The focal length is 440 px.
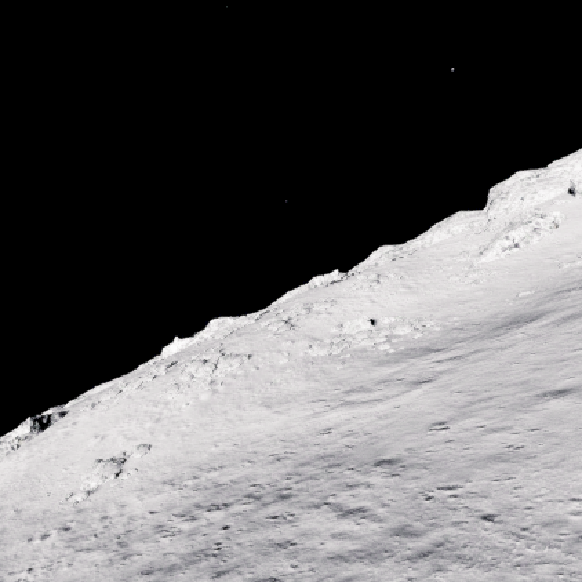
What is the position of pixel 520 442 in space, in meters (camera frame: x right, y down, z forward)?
(6.95, 4.48, 13.87)

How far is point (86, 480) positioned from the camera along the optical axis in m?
28.5

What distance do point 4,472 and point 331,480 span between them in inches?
1332

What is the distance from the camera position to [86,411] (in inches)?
1778

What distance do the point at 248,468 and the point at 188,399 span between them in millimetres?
15836

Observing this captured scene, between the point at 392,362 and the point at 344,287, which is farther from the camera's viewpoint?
the point at 344,287

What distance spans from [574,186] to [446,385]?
4556 centimetres

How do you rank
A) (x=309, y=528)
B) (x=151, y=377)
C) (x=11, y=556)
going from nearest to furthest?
(x=309, y=528) < (x=11, y=556) < (x=151, y=377)

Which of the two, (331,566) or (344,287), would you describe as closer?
(331,566)

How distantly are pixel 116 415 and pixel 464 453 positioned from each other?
32725 millimetres

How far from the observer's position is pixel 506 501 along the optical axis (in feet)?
37.4

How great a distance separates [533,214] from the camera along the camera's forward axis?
5411 cm

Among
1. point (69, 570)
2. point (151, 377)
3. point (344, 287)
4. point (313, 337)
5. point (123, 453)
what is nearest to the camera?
point (69, 570)

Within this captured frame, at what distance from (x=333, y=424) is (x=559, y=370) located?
34.6ft

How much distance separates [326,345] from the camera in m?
37.7

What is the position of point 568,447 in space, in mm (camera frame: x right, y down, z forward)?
(7631, 4221, 12588)

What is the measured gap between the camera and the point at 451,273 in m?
47.0

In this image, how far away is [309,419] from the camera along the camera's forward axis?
83.5ft

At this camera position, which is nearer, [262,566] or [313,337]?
[262,566]

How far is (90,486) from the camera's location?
28.1 meters

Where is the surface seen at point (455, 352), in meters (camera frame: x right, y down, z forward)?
(9.90, 3.56, 26.95)

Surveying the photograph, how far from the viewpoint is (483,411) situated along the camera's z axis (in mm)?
16987

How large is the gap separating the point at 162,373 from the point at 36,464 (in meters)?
12.5
